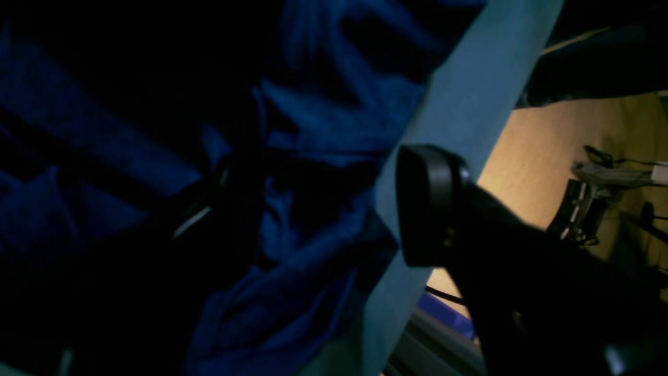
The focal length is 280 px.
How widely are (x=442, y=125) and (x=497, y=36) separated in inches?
2.65

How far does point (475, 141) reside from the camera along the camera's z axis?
0.545ft

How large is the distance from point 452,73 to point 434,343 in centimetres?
20.4

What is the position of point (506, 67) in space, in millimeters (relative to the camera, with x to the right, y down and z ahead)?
(102, -75, 172)

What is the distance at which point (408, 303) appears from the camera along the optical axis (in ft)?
0.51

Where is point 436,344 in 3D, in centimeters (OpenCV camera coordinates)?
(7.8, 12.5, 22.9)

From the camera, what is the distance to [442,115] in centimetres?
15.4

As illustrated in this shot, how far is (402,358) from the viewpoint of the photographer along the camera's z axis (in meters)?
0.23

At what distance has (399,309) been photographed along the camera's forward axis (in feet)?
0.50

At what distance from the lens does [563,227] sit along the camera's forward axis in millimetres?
1480

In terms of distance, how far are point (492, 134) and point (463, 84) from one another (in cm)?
3.6

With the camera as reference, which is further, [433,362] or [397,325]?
[433,362]

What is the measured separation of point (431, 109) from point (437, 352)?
0.19m

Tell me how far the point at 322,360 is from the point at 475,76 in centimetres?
17.2

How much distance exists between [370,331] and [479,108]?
13.8 cm

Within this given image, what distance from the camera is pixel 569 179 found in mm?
1517

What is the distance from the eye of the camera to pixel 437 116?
15.3 cm

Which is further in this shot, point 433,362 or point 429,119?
point 433,362

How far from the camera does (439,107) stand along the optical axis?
0.15 meters

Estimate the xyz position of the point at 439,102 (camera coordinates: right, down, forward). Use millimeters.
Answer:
(53, -48, 152)
